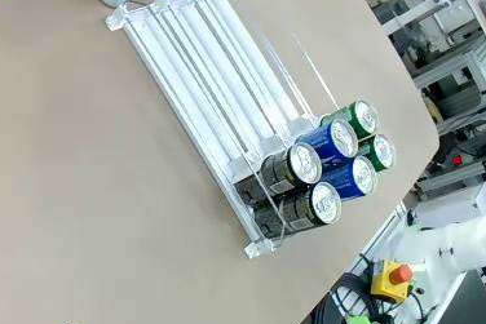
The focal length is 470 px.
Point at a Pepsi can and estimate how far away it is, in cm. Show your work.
Location: (334, 141)
Opposite edges: (320, 125), (339, 162)
Size in pixels = sqrt((339 - 320)**2 + (162 - 125)**2) = 42 px
Real size ~ 5.3 cm
Distance from the camera = focal length * real size / size in pixels = 470 * 5.3 / 42 = 59.3 cm
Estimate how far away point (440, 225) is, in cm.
222.1
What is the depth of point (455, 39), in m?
3.59
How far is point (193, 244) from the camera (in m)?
0.59
